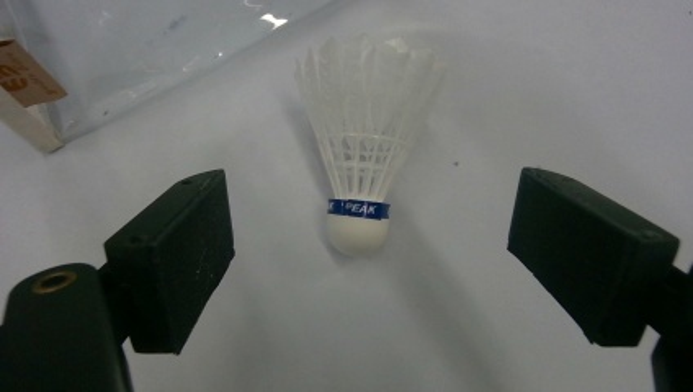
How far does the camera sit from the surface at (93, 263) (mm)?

~163 mm

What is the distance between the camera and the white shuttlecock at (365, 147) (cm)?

~12.5 cm

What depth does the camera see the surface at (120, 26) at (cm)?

~20.0 cm

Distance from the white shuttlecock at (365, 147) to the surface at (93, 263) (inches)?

~5.4 in

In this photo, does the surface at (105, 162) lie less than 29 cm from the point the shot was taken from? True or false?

True

